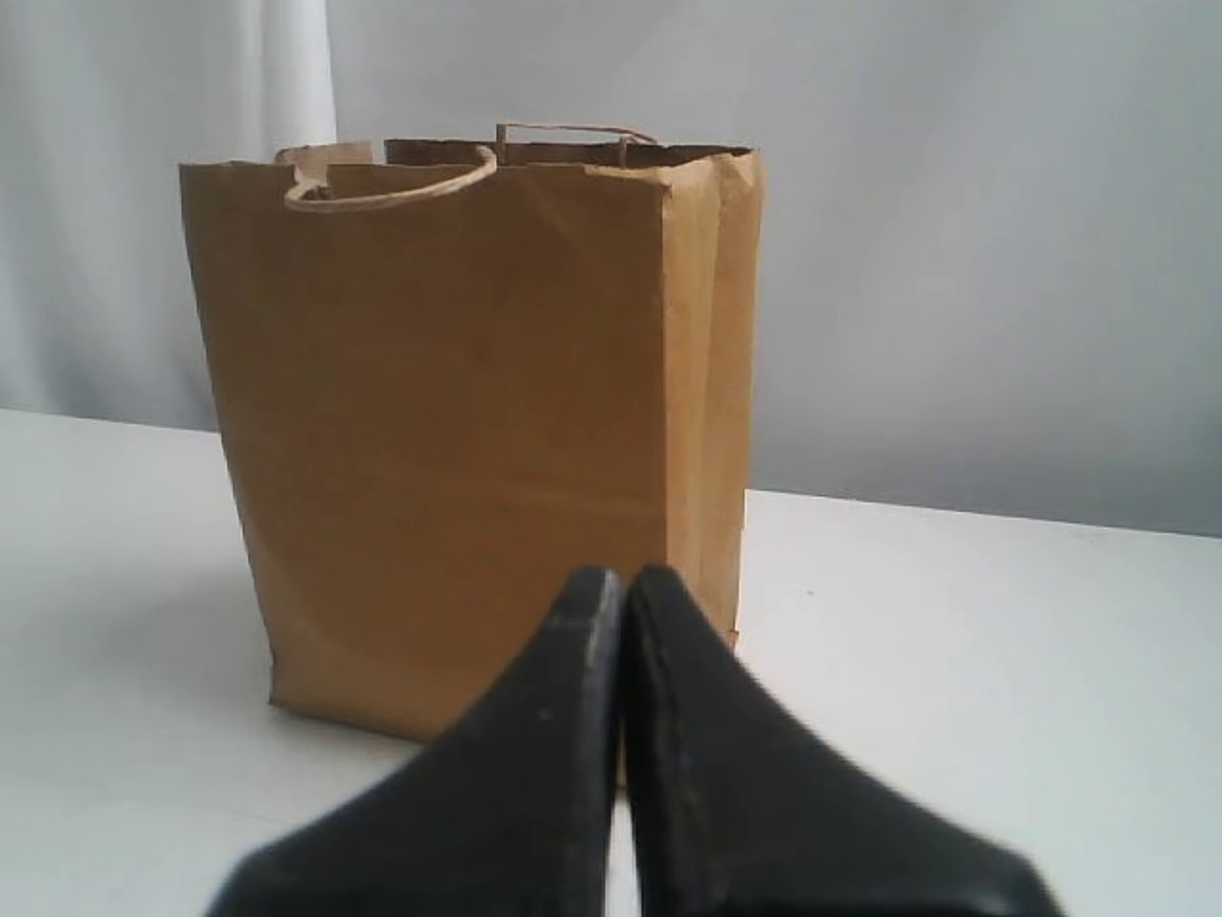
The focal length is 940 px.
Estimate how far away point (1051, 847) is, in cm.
39.7
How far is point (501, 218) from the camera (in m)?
0.348
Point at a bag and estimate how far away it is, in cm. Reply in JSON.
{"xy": [482, 352], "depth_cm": 36.8}
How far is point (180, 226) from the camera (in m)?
0.885
